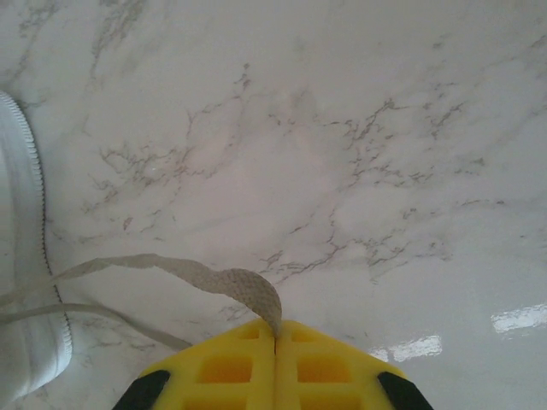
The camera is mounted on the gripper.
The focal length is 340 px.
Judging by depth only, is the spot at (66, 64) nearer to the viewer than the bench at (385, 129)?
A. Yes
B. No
B
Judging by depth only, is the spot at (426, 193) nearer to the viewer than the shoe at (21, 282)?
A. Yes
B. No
A
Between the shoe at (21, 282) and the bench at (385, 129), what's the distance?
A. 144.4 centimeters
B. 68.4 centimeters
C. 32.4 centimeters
C
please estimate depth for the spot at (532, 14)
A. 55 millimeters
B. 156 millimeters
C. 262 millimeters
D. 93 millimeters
B
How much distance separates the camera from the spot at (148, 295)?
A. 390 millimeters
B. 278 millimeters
B
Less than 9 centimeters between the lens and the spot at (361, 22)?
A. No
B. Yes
A
